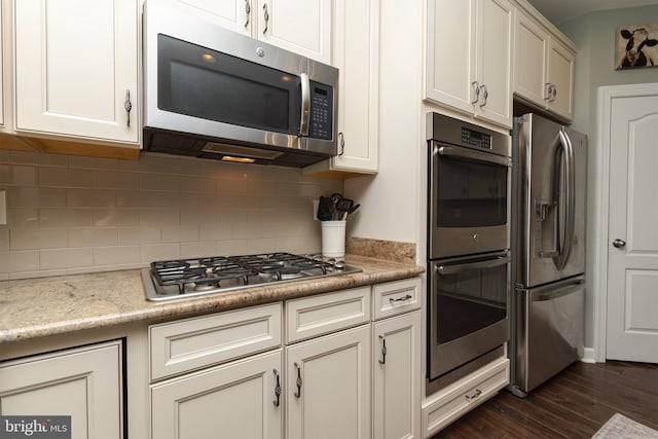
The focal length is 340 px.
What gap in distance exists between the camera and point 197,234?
1632 mm

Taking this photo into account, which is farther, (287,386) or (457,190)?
(457,190)

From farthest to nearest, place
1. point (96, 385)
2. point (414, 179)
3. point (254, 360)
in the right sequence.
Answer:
point (414, 179) → point (254, 360) → point (96, 385)

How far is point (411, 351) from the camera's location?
1.59 metres

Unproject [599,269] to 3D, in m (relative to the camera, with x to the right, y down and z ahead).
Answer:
(2.21, 0.41, 2.76)

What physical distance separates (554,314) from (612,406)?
584 millimetres

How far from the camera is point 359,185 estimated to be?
6.53 feet

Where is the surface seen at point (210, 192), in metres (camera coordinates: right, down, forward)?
(-0.59, -0.13, 1.67)

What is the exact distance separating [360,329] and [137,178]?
1.16 metres

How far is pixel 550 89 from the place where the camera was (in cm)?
249

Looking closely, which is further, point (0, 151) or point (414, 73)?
point (414, 73)

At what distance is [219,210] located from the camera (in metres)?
1.70

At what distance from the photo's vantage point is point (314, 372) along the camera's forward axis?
1254mm

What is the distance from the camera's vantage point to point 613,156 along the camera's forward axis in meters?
2.73

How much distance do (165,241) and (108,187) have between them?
0.32 meters

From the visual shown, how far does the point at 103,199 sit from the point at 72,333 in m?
0.75

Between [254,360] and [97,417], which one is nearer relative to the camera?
[97,417]

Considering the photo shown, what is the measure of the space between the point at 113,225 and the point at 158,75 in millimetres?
669

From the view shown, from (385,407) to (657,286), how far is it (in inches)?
102

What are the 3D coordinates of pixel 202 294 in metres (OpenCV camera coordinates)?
(-0.38, 0.23, 1.01)

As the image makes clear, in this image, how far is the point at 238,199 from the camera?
1.75 meters

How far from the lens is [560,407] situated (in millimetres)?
2049

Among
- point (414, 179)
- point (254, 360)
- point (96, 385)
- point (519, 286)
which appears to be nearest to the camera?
point (96, 385)
